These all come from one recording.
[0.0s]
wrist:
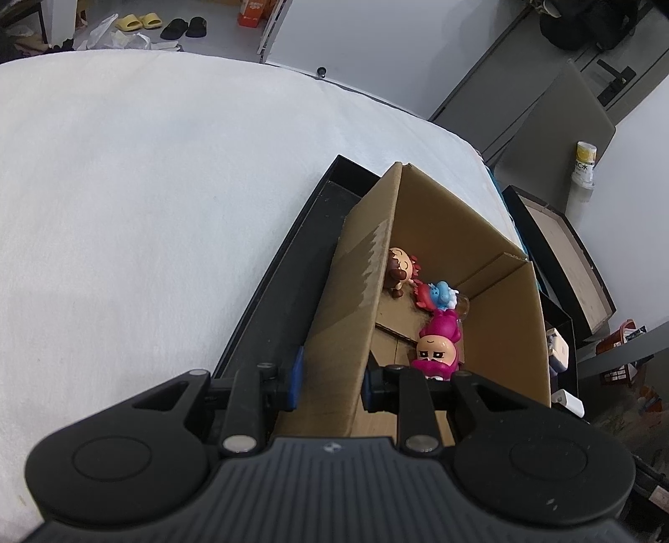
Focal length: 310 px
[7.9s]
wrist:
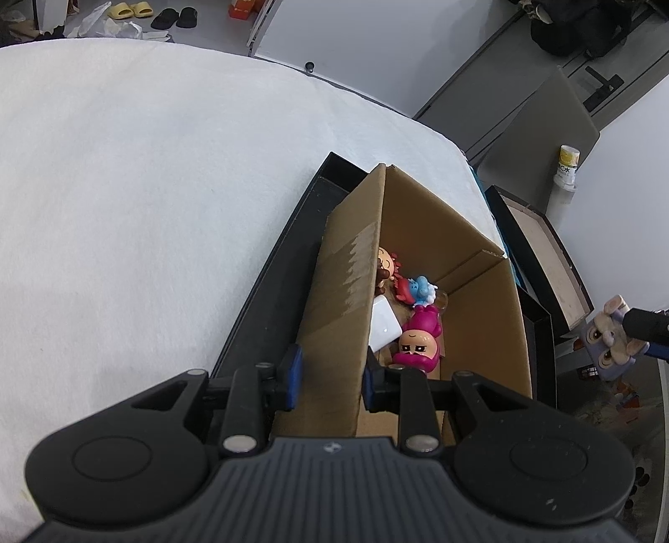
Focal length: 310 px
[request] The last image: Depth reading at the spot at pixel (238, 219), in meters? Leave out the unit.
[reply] 0.251
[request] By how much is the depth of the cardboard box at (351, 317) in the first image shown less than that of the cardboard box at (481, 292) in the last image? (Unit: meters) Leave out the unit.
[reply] 0.124
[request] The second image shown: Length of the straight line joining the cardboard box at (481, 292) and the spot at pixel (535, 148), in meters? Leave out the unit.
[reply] 0.652
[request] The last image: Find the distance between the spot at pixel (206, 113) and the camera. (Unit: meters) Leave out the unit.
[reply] 0.287
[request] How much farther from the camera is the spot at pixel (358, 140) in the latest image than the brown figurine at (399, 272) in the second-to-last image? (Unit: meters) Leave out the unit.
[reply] 0.159
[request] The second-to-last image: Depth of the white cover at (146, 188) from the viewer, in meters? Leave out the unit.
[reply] 0.220
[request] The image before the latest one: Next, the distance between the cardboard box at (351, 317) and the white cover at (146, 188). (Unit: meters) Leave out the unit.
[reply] 0.203
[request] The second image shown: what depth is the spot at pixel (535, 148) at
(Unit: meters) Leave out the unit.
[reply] 0.640
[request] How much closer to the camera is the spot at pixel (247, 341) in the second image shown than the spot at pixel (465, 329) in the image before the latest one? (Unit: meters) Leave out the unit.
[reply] 0.069
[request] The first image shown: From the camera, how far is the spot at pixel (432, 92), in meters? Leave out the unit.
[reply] 1.315
